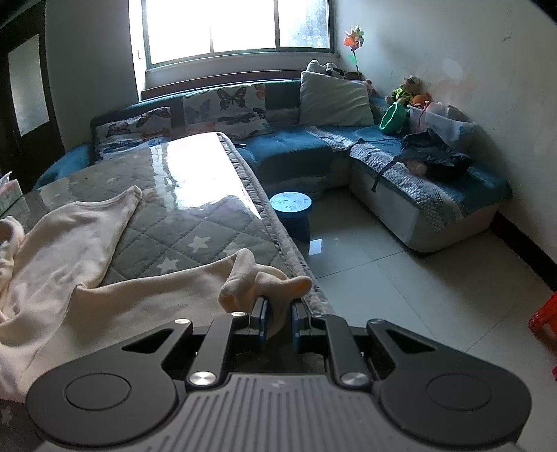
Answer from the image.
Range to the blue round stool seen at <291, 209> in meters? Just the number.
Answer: 1.18
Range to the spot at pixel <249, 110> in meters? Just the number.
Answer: 1.72
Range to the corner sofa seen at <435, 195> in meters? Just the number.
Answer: 0.97
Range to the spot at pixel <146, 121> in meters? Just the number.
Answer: 1.53
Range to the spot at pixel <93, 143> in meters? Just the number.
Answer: 1.48
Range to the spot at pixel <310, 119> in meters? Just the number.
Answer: 1.86
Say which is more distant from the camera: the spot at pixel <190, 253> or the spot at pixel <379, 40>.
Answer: spot at pixel <379, 40>
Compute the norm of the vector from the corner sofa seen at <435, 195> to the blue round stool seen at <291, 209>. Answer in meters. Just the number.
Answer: 0.67
